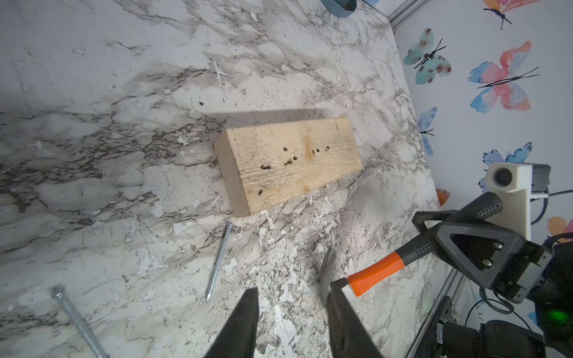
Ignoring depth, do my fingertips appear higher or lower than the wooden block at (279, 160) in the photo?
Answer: Lower
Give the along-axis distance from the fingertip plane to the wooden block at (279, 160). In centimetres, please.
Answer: Roughly 13.8 cm
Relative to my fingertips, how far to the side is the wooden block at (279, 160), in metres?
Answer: 0.010 m left
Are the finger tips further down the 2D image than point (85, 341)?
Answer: No
